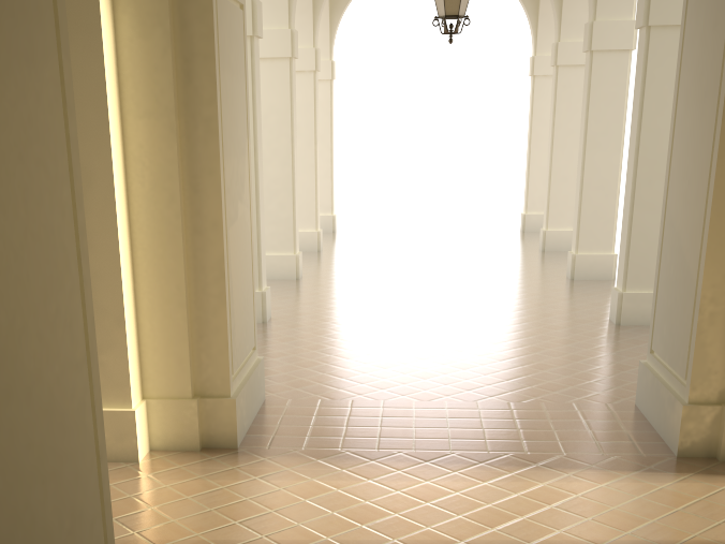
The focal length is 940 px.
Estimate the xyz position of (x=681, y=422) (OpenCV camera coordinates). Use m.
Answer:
(2.48, 1.16, 7.34)

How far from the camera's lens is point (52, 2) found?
397 cm

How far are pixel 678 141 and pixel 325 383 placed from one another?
3.93 metres

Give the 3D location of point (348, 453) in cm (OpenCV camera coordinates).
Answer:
(-11, 144, 745)

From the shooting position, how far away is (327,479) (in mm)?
6866

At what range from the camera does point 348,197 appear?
3612 cm

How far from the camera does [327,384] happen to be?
9.57 m

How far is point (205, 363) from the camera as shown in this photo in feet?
24.7

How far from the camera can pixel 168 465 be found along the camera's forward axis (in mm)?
7157

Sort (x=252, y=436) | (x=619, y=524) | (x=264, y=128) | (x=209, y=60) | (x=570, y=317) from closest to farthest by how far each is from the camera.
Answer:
(x=619, y=524), (x=209, y=60), (x=252, y=436), (x=570, y=317), (x=264, y=128)

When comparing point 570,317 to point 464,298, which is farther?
point 464,298

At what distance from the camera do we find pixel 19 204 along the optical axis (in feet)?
11.6

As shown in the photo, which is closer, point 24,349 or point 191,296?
point 24,349

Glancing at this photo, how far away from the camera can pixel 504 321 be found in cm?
1280

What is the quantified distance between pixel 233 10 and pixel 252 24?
14.6 feet

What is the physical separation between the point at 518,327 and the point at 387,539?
271 inches

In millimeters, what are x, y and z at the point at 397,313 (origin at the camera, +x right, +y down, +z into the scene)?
(488, 593, 13361)

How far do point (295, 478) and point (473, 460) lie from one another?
56.2 inches

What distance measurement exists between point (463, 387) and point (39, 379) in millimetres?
6288

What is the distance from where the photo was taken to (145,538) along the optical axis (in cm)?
579

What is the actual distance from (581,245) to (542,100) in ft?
26.4

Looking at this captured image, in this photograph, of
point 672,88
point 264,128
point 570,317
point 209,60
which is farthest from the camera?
point 264,128

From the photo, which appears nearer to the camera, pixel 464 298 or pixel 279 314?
pixel 279 314
